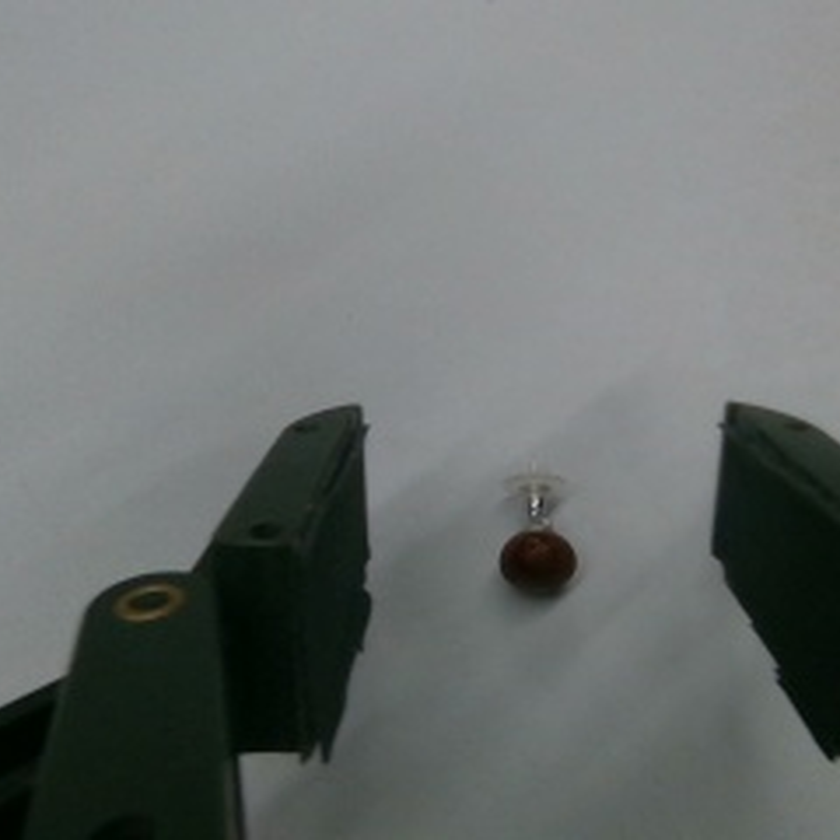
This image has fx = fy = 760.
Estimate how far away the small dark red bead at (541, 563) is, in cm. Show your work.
Real size ≈ 1.1 cm
Edge pixels: (513, 536), (563, 585)
Size in pixels = √((563 - 513)² + (585 - 536)²) = 70 px
Distance from the camera = focal length · real size / size in pixels = 760 · 1.1 / 70 = 11.9 cm
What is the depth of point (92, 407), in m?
0.134
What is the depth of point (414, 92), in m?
0.167
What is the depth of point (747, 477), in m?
0.090
